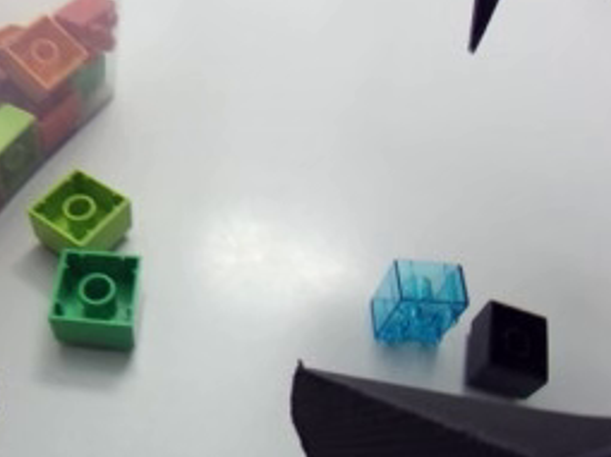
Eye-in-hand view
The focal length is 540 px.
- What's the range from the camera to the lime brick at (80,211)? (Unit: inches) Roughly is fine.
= 9
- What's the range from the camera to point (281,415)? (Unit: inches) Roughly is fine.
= 8
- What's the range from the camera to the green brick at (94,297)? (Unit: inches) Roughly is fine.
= 8
